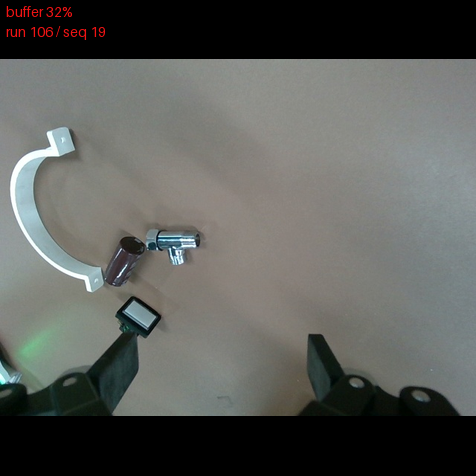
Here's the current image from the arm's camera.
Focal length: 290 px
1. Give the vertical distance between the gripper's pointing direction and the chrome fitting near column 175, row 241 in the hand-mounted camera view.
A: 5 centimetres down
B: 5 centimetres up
B: 5 centimetres up
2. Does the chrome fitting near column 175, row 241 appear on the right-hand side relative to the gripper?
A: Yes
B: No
B: No
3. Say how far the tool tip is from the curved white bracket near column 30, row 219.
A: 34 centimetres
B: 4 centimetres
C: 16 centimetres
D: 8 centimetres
A: 34 centimetres
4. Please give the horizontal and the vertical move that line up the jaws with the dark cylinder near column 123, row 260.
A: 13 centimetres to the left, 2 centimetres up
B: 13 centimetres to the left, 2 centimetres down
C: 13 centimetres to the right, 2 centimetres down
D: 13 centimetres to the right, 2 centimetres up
A: 13 centimetres to the left, 2 centimetres up
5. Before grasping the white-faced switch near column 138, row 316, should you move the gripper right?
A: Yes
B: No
B: No
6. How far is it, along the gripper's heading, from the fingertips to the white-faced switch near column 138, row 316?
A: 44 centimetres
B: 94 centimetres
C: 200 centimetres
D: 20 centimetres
D: 20 centimetres
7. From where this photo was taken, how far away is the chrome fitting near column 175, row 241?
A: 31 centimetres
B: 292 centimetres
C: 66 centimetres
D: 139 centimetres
A: 31 centimetres
